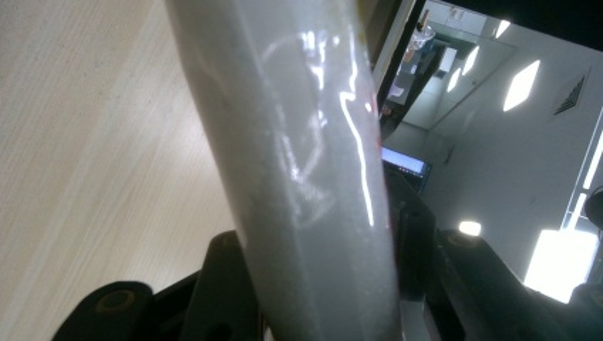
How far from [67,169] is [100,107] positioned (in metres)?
0.043

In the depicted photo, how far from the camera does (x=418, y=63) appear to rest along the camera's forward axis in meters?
2.786

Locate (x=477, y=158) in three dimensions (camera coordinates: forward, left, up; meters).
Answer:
(3.501, -2.004, 0.137)

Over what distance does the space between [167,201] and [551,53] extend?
13.184 feet

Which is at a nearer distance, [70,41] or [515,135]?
[70,41]

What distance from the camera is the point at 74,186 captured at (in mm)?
196

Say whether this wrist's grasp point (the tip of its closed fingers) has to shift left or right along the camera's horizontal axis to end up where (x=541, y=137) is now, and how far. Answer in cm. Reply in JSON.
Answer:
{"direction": "right", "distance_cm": 228.2}

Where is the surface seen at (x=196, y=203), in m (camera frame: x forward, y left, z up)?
(0.380, 0.128, -0.041)

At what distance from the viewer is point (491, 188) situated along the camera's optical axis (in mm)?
3246

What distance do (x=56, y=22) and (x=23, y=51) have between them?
21mm

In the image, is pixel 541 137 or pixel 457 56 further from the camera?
pixel 457 56

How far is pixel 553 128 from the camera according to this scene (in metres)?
2.831

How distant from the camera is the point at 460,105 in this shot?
345.5cm

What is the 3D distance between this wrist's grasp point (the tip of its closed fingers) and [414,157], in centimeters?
372.3

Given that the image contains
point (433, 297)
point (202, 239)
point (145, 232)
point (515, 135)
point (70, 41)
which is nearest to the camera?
point (433, 297)

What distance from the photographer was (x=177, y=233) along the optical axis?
359mm

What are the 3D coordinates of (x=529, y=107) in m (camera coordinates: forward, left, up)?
(3.175, -2.368, 0.655)

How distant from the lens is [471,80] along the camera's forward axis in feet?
11.136

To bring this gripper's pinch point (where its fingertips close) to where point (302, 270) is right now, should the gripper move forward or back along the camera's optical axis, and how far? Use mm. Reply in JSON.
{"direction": "back", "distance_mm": 57}

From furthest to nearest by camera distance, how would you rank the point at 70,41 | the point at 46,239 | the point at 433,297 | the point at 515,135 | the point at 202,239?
the point at 515,135 > the point at 202,239 > the point at 46,239 > the point at 70,41 > the point at 433,297

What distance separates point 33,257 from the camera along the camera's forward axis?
18.5 centimetres

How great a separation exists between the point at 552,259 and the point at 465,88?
6.323 feet

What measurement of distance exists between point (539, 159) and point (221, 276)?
3.567m

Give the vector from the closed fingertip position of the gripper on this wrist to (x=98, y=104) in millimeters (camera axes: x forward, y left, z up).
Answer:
(78, 134, 48)

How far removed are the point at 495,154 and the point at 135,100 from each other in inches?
151.58

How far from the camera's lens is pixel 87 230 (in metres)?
0.220
